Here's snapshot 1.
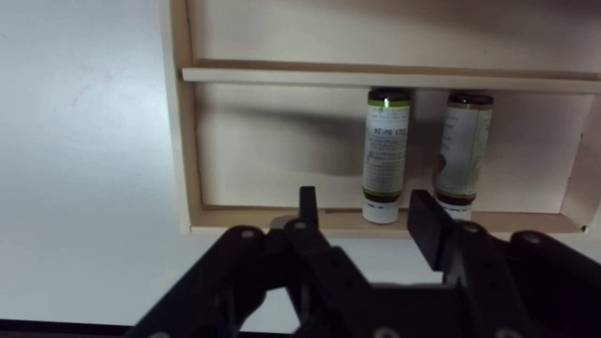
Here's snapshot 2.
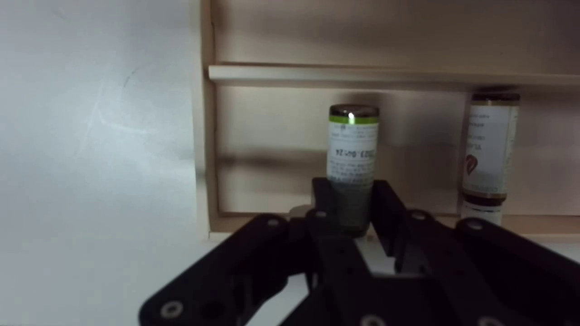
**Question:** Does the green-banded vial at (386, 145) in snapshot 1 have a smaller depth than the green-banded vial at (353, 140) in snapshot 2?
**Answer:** nope

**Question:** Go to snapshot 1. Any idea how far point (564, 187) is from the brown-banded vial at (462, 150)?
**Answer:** around 8.9 cm

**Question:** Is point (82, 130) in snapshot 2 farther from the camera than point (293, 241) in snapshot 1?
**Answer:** yep

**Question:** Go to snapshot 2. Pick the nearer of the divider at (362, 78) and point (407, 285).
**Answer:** point (407, 285)

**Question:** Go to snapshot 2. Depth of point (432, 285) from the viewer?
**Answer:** around 9.0 cm

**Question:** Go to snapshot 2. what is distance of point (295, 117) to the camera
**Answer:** around 19.7 cm

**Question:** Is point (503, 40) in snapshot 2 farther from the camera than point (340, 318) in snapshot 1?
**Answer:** yep

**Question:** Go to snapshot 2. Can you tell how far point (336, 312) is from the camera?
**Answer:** around 7.6 cm

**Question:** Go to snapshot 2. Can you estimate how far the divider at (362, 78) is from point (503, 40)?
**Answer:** around 8.9 cm

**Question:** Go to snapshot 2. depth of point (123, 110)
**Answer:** around 19.2 cm

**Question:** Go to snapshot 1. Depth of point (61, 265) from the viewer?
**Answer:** around 23.6 cm

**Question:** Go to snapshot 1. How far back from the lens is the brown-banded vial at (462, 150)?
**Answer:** around 19.8 cm

